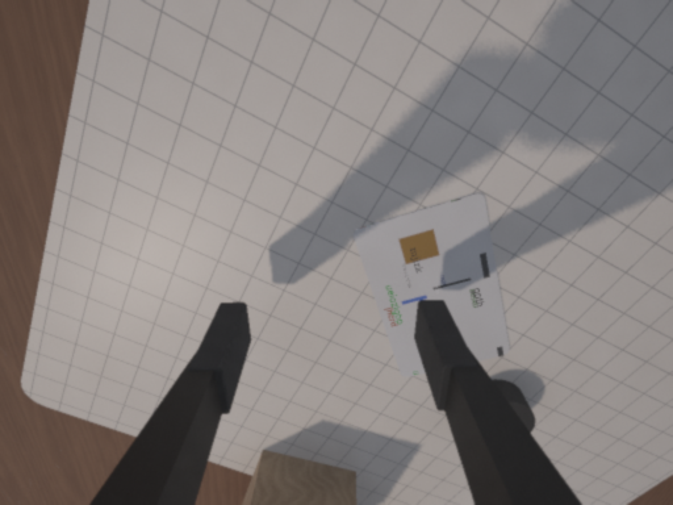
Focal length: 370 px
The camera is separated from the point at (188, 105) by thirteen centimetres.
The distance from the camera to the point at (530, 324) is seventeen centimetres.
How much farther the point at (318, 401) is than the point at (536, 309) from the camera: three centimetres.
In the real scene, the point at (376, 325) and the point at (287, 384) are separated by six centimetres, point to point.
